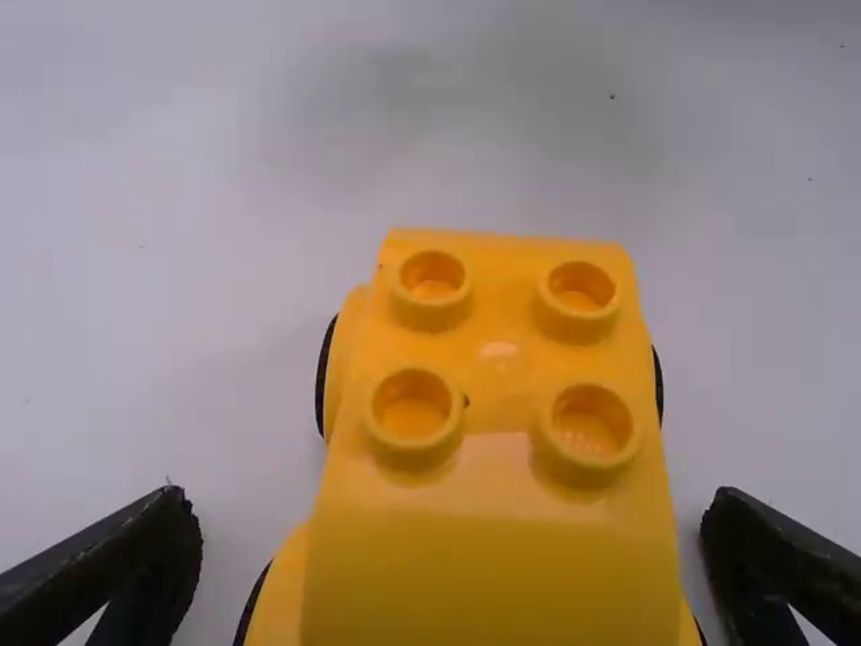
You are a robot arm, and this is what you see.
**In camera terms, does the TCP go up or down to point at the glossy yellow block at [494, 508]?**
up

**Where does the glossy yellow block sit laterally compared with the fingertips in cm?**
right 0.5 centimetres

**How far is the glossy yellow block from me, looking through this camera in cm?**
around 5.4 centimetres

